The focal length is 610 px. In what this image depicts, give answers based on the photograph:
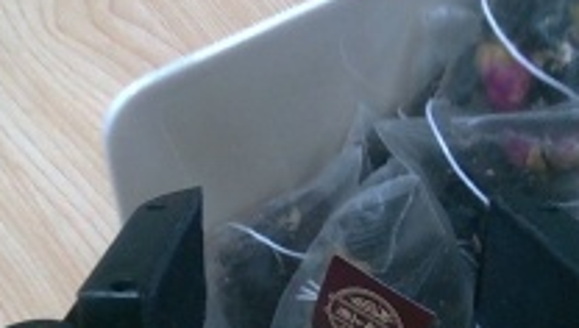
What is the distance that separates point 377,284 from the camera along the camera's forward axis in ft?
0.334

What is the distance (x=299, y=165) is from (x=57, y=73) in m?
0.157

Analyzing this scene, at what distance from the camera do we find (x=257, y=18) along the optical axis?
28.9 centimetres

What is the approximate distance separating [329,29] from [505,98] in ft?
0.121

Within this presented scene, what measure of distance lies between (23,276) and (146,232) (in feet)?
0.447

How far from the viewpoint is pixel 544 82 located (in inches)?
4.61

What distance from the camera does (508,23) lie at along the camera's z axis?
4.72 inches

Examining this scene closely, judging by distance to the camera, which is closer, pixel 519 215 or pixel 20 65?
pixel 519 215

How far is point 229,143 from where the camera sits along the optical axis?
0.402ft

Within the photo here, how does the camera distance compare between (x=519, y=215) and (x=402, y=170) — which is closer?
(x=519, y=215)

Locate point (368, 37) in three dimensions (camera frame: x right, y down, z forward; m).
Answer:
(0.017, -0.026, 0.130)

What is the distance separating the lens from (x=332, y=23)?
0.121 metres

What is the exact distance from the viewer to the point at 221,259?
0.130 meters

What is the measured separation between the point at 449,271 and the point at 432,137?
0.028 meters

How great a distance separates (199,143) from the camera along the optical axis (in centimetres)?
11.7

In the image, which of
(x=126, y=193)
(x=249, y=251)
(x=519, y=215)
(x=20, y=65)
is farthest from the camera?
(x=20, y=65)

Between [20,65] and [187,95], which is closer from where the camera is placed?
[187,95]

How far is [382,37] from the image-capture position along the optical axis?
0.133 meters

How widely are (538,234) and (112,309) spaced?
0.056m

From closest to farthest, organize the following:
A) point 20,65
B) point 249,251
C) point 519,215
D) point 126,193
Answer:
point 519,215 < point 126,193 < point 249,251 < point 20,65

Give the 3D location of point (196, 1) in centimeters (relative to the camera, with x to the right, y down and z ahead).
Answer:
(-4.4, -7.7, 29.3)

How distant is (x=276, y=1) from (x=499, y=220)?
0.229 m

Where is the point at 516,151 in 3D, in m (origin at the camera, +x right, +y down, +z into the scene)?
(0.045, -0.002, 0.121)
